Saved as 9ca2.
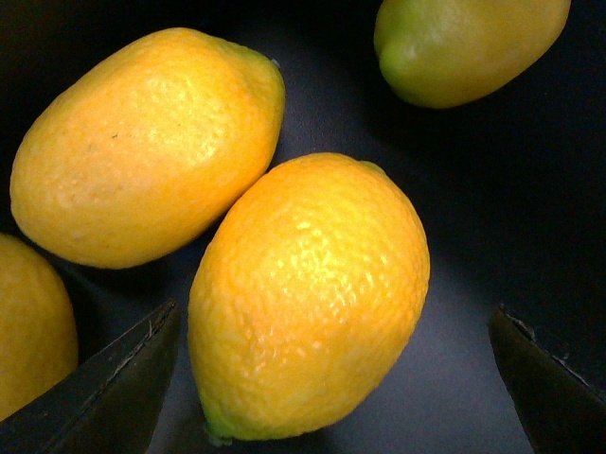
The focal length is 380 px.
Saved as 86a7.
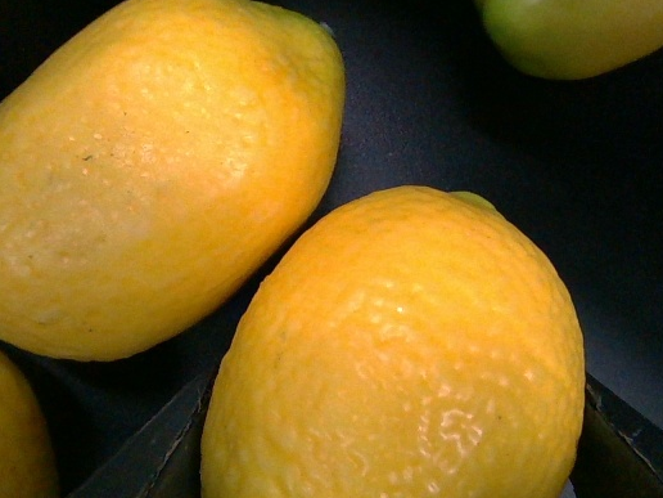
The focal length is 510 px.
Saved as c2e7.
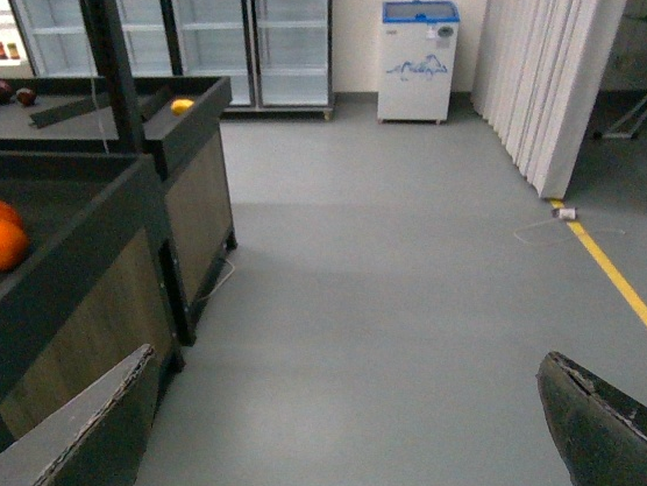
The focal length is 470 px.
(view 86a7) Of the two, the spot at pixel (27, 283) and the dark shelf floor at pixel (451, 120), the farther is the dark shelf floor at pixel (451, 120).
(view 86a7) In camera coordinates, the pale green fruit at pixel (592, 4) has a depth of 0.102m.
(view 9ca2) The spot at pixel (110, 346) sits 0.078m from the camera.
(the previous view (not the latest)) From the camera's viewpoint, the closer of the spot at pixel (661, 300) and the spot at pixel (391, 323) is the spot at pixel (391, 323).
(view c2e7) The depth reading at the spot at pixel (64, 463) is 0.065m.
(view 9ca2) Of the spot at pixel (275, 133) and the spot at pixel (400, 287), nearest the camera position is the spot at pixel (400, 287).
